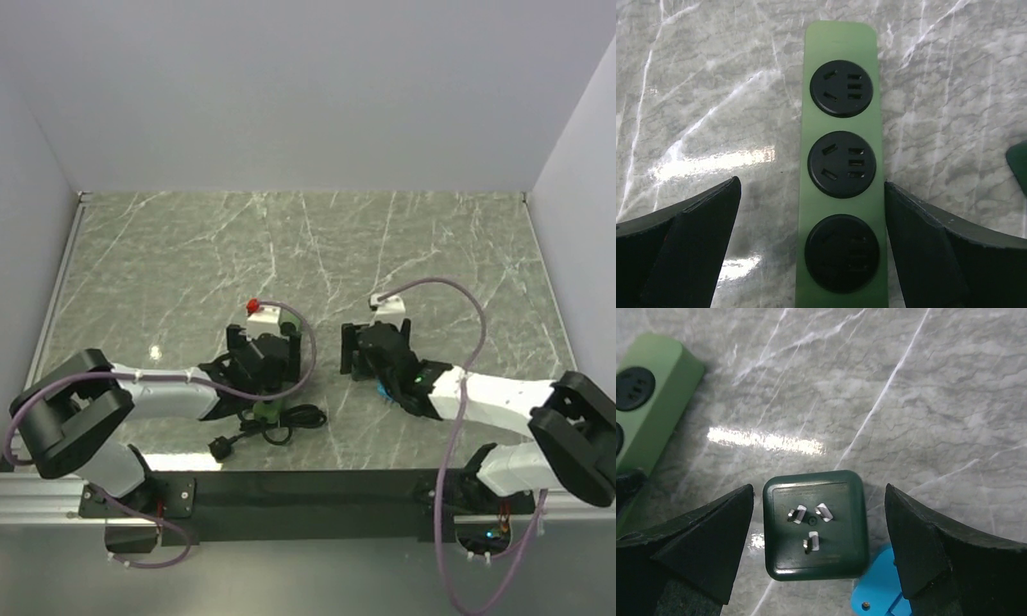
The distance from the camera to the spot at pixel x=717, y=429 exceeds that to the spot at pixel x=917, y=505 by 10.0 centimeters.
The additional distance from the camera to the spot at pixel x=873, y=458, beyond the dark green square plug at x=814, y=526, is 5.7 centimeters.
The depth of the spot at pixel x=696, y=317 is 22.4 centimeters.
